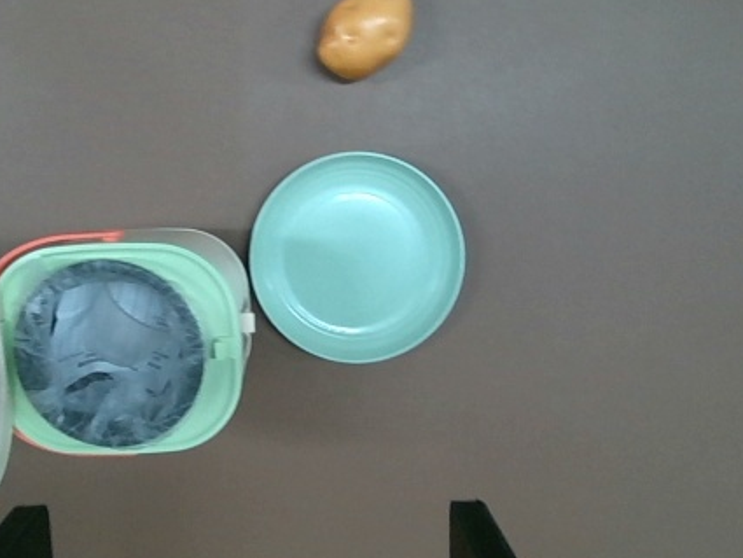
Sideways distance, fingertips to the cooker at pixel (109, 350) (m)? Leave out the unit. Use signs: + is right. -0.128
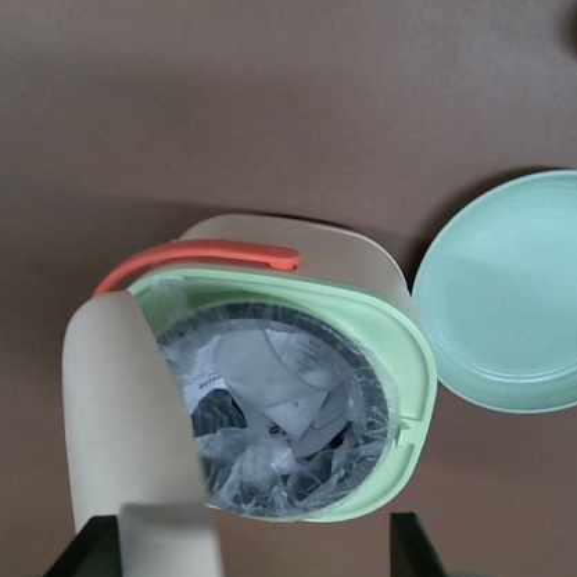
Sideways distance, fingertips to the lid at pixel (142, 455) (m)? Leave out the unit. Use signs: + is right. -0.037
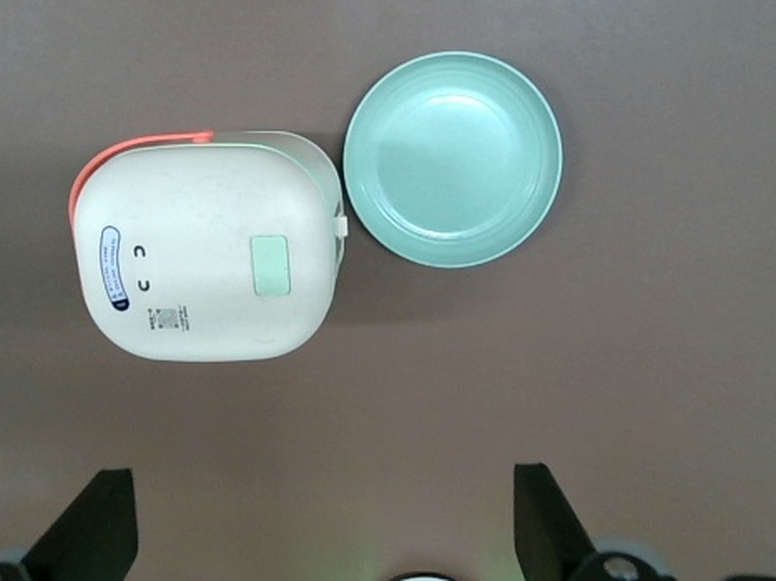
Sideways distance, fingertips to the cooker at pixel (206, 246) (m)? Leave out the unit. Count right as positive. -0.108
